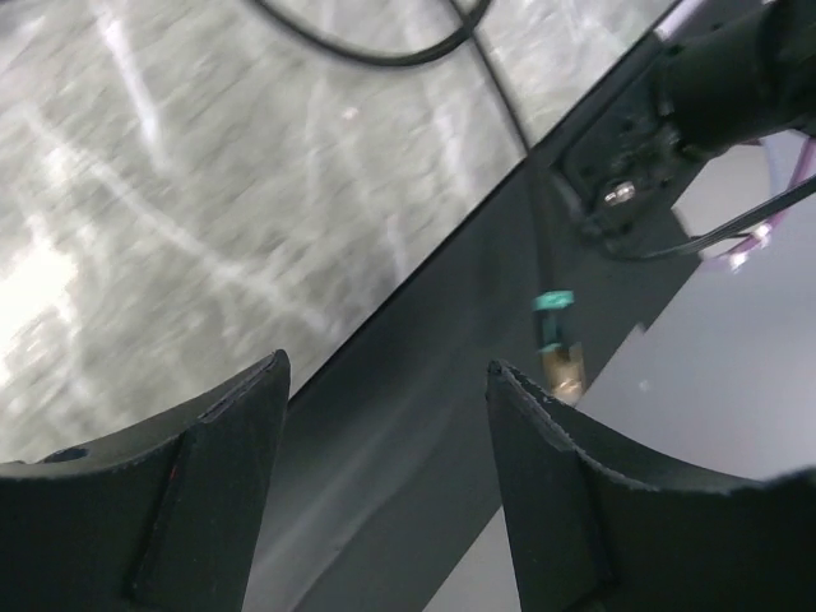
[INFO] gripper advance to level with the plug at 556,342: 3.5 cm
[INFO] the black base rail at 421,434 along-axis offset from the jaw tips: 2.5 cm
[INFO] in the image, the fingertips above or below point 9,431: above
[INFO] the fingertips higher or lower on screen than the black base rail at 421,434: higher
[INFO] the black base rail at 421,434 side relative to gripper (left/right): right
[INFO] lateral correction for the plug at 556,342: right
